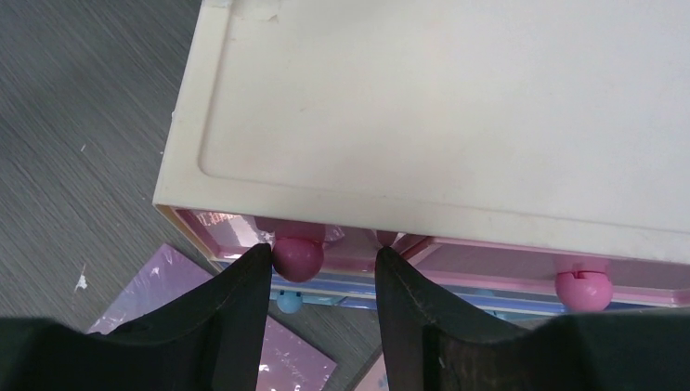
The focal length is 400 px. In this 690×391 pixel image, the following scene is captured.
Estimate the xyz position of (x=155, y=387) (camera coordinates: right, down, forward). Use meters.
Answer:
(-0.026, 0.026, 0.052)

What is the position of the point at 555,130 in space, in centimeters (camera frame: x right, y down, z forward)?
(6.6, -2.0, 12.8)

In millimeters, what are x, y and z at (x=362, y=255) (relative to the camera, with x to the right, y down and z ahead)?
(6, 22, 149)

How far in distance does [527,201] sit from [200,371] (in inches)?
3.88

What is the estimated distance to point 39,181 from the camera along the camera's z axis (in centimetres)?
33.4

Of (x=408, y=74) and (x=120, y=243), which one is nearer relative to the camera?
(x=408, y=74)

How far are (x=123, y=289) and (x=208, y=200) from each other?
25.3cm

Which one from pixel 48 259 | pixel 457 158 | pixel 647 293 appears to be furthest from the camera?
pixel 48 259

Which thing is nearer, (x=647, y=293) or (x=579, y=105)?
(x=579, y=105)

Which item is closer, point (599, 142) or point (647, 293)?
point (599, 142)

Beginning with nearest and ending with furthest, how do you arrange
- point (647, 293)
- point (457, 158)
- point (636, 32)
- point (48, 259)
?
1. point (457, 158)
2. point (636, 32)
3. point (647, 293)
4. point (48, 259)

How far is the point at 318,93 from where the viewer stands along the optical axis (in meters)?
0.122

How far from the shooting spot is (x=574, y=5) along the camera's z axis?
145 millimetres

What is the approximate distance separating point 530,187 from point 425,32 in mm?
60

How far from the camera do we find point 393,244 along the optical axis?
0.132 metres

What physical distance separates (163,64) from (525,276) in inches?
14.74

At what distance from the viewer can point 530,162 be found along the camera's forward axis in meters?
0.123

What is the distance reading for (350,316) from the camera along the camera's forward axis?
0.332 m

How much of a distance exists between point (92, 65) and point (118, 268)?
8.01 inches

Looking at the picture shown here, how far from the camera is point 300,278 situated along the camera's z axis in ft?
0.448

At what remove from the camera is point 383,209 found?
0.372ft

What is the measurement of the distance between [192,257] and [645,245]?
0.992 feet

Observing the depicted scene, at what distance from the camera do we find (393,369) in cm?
10.6
